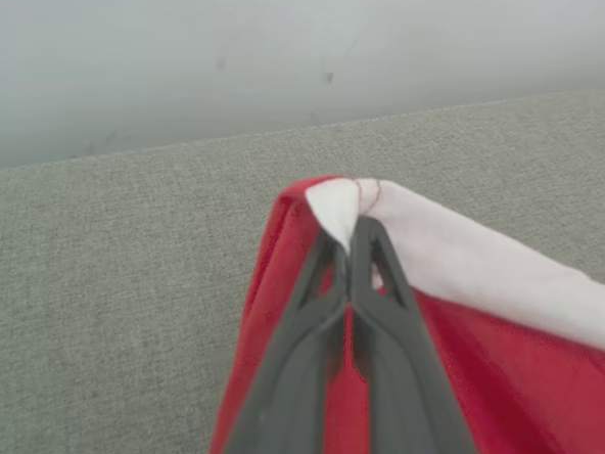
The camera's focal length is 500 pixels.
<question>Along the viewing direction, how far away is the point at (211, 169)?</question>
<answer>The depth is 23.3 centimetres.</answer>
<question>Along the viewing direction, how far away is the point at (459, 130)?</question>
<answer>Roughly 26.8 centimetres.</answer>
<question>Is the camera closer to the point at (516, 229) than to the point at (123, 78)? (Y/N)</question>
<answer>Y</answer>
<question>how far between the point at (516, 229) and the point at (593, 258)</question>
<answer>Looks like 3.5 centimetres.</answer>
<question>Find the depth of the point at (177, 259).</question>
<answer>About 19.5 centimetres.</answer>
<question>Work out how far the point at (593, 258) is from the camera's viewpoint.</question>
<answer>Depth: 21.4 centimetres.</answer>
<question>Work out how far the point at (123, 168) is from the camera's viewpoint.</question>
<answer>I'd say 22.9 centimetres.</answer>
